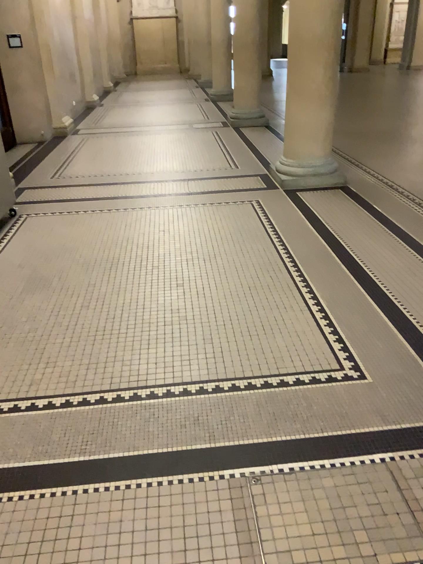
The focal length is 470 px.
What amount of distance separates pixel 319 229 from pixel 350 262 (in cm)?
69

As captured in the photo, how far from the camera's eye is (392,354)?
242cm

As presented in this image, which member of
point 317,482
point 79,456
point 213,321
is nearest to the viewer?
point 317,482

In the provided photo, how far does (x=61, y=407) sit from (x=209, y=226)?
7.68 ft

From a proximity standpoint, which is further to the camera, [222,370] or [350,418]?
[222,370]

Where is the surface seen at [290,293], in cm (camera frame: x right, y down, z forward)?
(52, 11, 304)

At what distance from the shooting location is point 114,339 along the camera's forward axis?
8.69 ft

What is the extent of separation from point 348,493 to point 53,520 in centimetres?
106

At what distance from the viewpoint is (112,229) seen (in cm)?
421

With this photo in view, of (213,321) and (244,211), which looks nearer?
(213,321)

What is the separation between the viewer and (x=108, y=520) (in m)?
1.64

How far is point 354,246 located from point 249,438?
2.15m

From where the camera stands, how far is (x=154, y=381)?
91.0 inches

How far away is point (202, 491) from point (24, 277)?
229 cm

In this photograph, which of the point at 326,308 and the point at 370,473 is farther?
the point at 326,308

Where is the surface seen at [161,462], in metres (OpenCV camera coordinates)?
(-0.20, 0.74, 1.86)

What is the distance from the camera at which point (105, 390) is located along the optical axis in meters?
2.26

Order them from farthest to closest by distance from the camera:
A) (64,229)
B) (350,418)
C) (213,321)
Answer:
(64,229) → (213,321) → (350,418)

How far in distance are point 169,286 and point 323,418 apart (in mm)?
1500

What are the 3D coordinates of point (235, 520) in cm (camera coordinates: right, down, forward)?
(9, 85, 163)

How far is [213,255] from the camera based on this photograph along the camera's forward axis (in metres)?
3.61

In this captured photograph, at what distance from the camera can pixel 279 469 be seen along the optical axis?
1.80m

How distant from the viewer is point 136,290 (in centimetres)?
316
